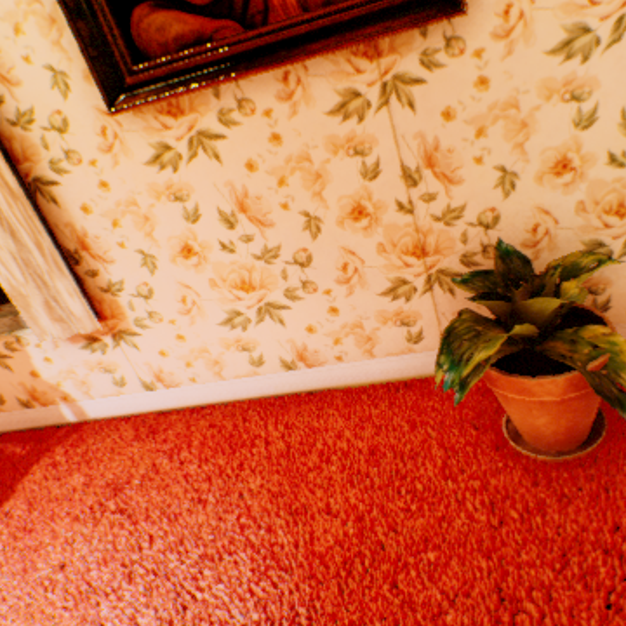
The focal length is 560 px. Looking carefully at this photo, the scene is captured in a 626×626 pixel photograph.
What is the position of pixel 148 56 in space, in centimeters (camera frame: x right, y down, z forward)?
(-61, -97, 215)

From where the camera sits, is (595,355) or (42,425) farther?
(42,425)

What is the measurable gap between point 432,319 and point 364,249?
0.45 meters

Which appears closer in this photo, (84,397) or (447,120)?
(447,120)

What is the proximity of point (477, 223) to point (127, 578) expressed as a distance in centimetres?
193

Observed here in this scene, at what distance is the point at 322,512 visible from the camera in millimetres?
2140

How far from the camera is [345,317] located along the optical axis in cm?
259

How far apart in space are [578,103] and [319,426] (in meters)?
1.72

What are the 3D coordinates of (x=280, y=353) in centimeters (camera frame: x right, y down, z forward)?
(-15, 20, 278)

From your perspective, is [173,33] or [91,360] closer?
[173,33]

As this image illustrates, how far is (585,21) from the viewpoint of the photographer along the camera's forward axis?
1783mm

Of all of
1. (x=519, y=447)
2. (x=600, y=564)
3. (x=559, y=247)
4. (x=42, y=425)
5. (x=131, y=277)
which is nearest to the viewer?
(x=600, y=564)

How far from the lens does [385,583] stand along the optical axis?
1.79 metres

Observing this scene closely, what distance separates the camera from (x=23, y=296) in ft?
9.06

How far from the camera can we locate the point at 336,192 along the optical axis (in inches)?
89.9

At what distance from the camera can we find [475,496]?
6.48 feet

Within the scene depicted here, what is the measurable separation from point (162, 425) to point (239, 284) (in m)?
0.95

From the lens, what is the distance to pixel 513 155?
205 centimetres

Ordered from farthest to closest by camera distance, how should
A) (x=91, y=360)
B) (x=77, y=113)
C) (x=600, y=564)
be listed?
(x=91, y=360)
(x=77, y=113)
(x=600, y=564)

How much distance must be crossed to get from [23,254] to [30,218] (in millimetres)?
198

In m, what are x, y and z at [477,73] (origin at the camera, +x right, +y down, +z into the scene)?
(0.60, -0.86, 1.94)

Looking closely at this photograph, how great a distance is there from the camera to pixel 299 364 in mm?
2788

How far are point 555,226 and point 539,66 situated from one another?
61 cm
